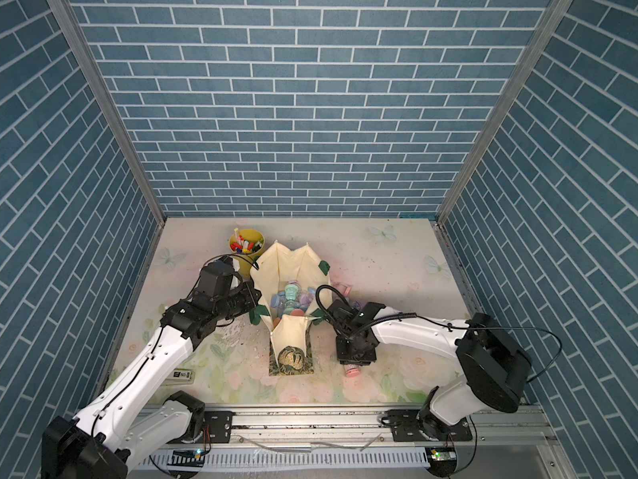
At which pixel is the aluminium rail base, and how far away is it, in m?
(461, 442), 0.732 m
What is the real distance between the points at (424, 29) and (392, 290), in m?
0.761
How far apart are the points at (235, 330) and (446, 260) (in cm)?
81.4
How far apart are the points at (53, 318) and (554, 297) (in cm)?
122.1
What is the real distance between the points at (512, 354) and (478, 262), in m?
0.661
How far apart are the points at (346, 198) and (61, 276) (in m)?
0.964
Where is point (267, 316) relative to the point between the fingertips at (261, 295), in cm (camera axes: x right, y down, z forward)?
2.0, 4.6, -4.7
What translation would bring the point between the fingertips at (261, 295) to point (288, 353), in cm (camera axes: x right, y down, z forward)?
7.1, 17.0, 3.9
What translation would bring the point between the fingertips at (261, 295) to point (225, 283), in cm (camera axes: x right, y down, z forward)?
-5.4, -5.6, -18.4
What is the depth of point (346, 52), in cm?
79.7
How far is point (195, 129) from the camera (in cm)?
97.0
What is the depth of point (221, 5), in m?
0.718
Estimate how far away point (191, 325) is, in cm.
52.7
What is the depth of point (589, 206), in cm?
64.9
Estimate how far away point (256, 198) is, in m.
1.195
